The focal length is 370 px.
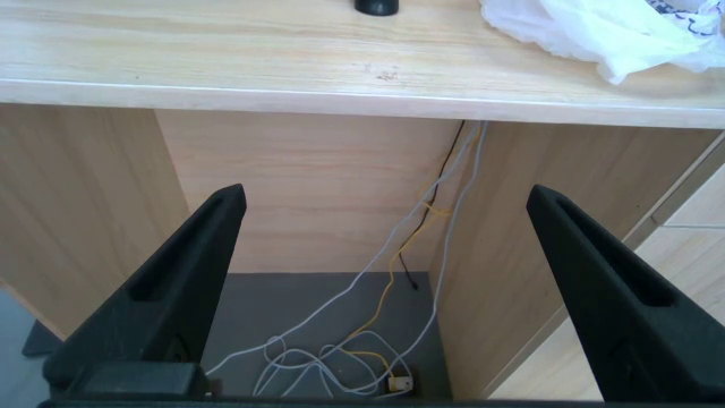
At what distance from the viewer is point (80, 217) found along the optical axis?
613 millimetres

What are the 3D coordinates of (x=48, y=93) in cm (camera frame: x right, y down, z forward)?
(-23.2, -8.7, 28.2)

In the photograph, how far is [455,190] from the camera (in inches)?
41.96

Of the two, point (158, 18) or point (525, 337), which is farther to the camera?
point (525, 337)

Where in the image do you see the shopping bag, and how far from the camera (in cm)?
[600,34], 32.6 cm

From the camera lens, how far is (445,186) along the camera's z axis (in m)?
1.05

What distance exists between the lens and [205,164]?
0.94 meters

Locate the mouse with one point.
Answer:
(376,6)

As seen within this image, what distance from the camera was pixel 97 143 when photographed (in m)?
0.64

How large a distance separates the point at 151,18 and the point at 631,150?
1.884 ft

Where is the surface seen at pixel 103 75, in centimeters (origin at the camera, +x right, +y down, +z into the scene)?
(-19.7, -10.4, 29.0)

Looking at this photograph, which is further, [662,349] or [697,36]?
[697,36]

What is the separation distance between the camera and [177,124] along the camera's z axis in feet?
2.81

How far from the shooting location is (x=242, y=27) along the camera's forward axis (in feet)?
1.23

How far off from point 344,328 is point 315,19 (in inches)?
38.20

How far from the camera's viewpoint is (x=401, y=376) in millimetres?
1116

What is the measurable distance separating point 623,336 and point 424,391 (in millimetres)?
1134

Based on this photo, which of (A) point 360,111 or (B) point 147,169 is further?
(B) point 147,169

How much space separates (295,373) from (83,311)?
1.989 ft
